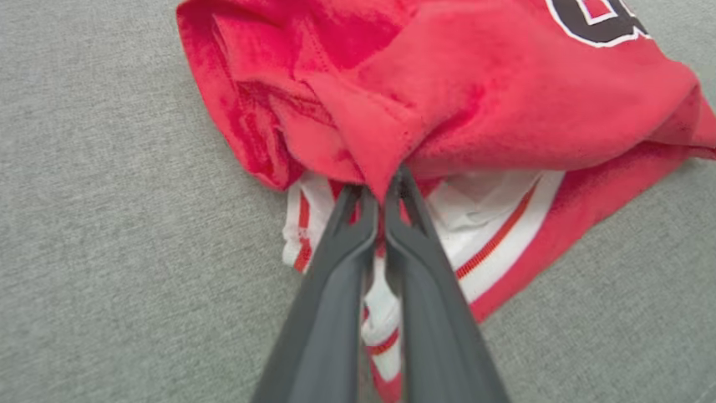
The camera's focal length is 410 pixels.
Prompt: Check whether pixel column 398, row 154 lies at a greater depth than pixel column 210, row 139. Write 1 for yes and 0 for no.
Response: 0

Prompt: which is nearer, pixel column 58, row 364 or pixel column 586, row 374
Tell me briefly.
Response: Pixel column 58, row 364, it seems.

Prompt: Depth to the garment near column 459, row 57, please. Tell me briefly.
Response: Maybe 11.3 cm.

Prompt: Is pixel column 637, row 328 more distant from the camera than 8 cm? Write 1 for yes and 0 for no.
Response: 1

